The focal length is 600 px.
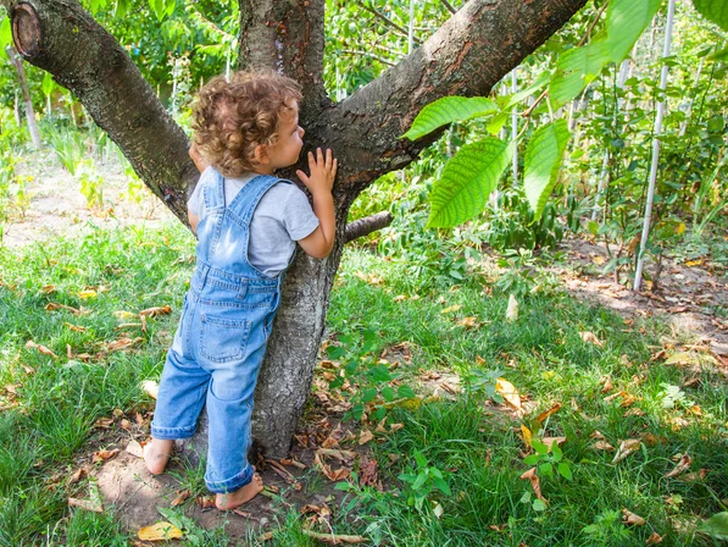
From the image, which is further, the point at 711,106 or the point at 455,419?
the point at 711,106

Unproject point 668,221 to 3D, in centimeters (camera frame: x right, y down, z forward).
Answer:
(208, -35, 408)

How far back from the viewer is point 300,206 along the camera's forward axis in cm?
179

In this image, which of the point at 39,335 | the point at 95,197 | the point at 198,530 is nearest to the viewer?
the point at 198,530

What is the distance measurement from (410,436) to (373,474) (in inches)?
10.1

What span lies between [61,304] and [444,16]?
12.5ft

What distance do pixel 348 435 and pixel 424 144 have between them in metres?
1.25

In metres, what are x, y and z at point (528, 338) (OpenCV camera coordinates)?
(0.90, 0.36, 3.27)

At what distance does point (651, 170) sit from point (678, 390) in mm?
1706

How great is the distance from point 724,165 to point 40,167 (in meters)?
7.15

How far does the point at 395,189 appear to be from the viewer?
5.28 m

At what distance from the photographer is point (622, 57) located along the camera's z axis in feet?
1.40

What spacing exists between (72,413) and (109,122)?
48.5 inches

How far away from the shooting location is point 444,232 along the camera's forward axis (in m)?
4.75

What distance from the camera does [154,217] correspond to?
5.63 m

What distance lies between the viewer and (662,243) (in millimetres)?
4280

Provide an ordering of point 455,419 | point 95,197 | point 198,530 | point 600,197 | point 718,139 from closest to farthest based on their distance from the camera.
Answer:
point 198,530 < point 455,419 < point 718,139 < point 600,197 < point 95,197

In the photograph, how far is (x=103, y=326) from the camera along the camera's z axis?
10.4 feet

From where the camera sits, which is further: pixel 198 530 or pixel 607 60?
pixel 198 530

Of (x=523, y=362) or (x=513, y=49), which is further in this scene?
(x=523, y=362)

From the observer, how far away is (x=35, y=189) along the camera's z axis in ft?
20.3

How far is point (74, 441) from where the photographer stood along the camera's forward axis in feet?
7.41

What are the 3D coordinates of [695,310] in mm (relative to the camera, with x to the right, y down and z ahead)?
(2205, 247, 3979)
